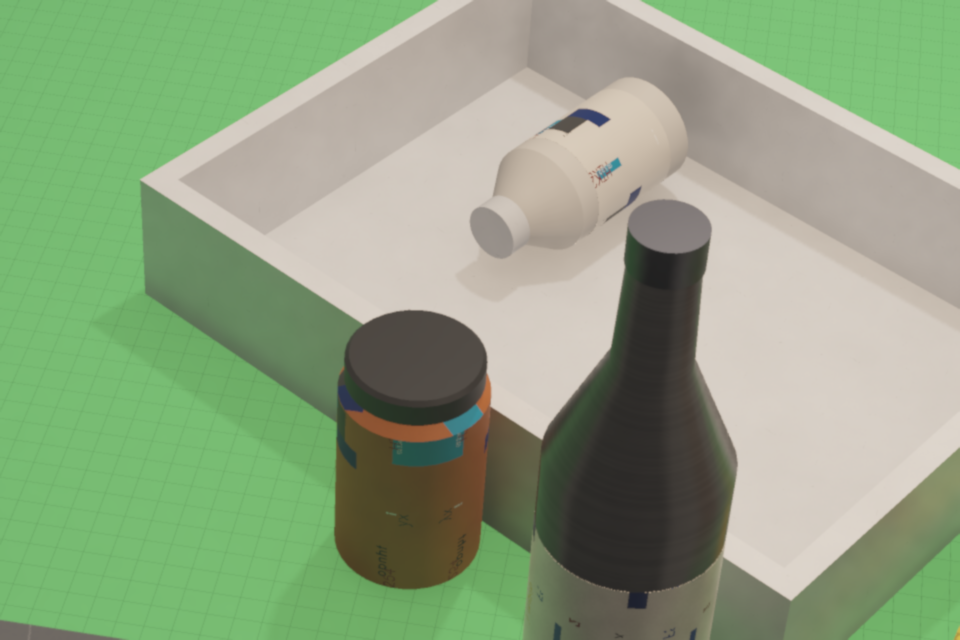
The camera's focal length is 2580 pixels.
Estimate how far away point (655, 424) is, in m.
0.950
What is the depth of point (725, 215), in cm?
139.3
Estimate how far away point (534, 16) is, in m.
1.459
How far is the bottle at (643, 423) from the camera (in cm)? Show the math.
True size ≈ 6.5 cm
Edge pixels: (556, 415), (727, 432)
Size in the image = √((727 - 556)² + (432 - 415)²) = 172 px
Depth = focal length × true size / size in the image = 2580 × 6.5 / 172 = 97.5 cm
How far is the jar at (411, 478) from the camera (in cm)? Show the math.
True size ≈ 13.0 cm
Edge pixels: (409, 588), (416, 310)
Size in the image = √((416 - 409)² + (588 - 310)²) = 278 px
Depth = focal length × true size / size in the image = 2580 × 13.0 / 278 = 120.6 cm
